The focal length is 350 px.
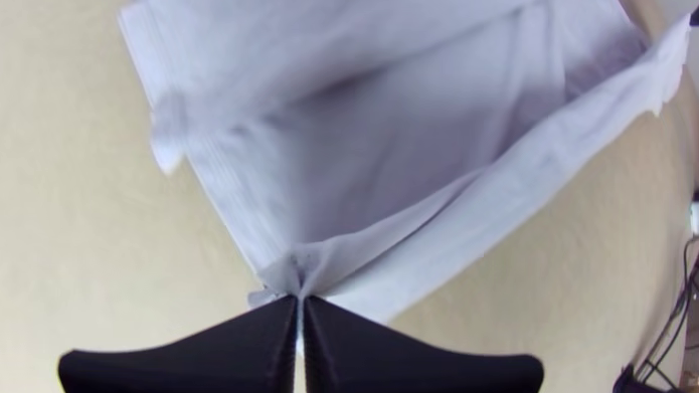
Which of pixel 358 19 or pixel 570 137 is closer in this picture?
pixel 358 19

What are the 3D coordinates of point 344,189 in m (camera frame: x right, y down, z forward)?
(-0.003, -0.004, 0.209)

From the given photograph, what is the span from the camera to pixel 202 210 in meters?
0.192

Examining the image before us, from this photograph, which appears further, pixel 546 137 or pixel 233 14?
pixel 546 137

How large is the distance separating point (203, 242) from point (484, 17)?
0.907 ft

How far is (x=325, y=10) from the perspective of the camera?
213 millimetres

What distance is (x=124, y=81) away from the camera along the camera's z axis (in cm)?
18.3

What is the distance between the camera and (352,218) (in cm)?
20.7

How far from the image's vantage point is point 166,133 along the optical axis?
188 millimetres

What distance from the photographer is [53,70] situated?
0.552 ft

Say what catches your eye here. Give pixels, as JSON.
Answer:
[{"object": "shirt", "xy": [444, 207]}]

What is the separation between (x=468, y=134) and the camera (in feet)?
0.768

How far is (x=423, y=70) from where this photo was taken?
0.759 feet

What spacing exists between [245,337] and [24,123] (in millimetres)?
242

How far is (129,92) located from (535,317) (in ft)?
1.139

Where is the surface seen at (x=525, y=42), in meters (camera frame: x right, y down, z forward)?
(0.160, -0.136, 0.259)

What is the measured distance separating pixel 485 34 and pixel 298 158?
7.36 inches
